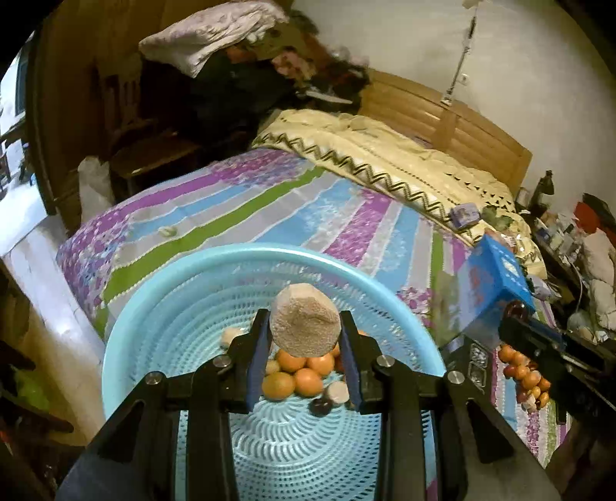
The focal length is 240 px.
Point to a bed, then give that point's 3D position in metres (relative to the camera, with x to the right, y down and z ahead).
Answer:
[270,200], at (-0.092, -0.140, 0.571)

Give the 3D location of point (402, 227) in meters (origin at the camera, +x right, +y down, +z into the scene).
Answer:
(0.277, -0.088, 0.649)

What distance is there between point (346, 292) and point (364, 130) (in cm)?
118.9

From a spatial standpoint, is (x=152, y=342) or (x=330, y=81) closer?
(x=152, y=342)

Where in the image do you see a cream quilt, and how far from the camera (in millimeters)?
(385,154), 936 millimeters

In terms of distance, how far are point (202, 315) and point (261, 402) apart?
133 millimetres

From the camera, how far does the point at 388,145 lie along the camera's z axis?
3.394 ft

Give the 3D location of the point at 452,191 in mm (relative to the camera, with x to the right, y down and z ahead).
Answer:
(641, -292, 878)

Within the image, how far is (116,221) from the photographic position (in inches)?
15.19

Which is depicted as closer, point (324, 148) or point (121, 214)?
point (121, 214)

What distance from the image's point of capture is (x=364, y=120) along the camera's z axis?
124.3cm

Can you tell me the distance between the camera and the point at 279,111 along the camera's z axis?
111.1 centimetres

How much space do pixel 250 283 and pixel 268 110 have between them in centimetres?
118.6

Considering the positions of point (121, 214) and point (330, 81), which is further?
point (330, 81)

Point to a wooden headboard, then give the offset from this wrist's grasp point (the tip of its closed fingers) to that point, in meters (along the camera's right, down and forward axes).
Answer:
(443,112), offset (0.993, -1.091, 1.147)

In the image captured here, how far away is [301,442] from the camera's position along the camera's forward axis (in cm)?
21.5

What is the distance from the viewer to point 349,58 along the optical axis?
48.98 inches

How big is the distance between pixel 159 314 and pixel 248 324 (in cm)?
13.1

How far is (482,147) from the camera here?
1244 mm

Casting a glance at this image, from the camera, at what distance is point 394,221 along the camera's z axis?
26.08 inches

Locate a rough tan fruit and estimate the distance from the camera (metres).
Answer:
(305, 320), 0.100 metres
